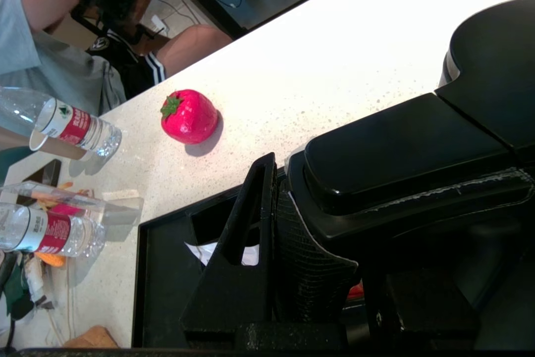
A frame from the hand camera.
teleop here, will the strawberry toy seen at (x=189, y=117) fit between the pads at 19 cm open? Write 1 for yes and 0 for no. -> 1
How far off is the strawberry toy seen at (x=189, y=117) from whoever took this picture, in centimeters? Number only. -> 42.7
